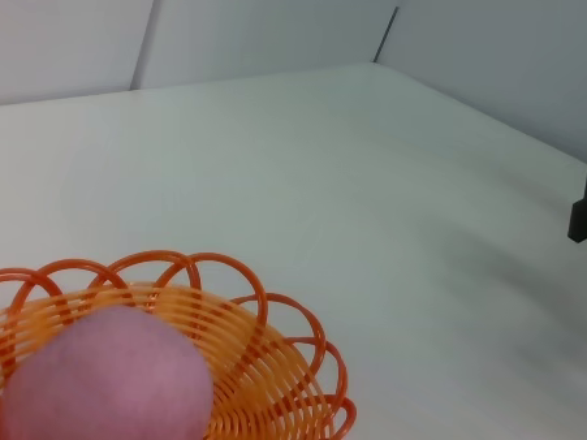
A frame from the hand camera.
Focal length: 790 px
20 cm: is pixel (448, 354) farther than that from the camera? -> yes
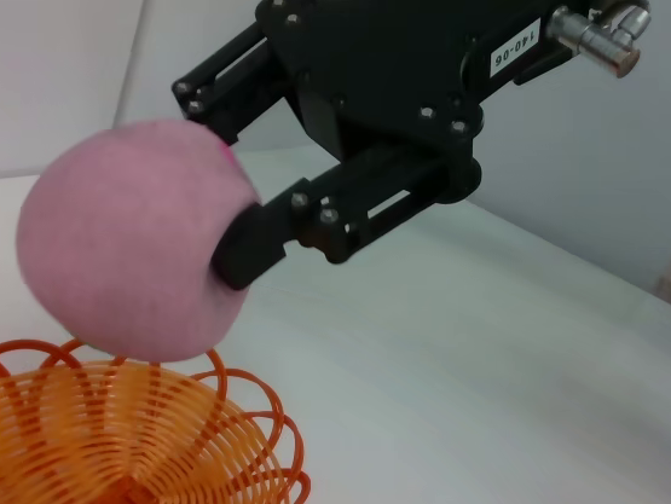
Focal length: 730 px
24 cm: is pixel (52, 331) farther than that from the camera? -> yes
